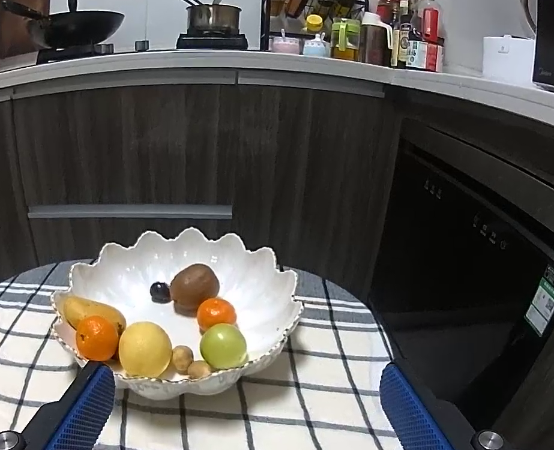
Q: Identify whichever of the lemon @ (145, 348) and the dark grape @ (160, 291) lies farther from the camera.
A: the dark grape
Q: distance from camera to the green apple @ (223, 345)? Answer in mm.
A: 353 millimetres
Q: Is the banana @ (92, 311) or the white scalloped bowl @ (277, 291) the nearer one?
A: the banana
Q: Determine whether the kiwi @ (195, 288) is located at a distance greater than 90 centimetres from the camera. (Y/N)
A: N
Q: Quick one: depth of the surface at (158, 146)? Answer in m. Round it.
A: 0.86 metres
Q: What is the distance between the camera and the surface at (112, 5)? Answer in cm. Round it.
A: 115 centimetres
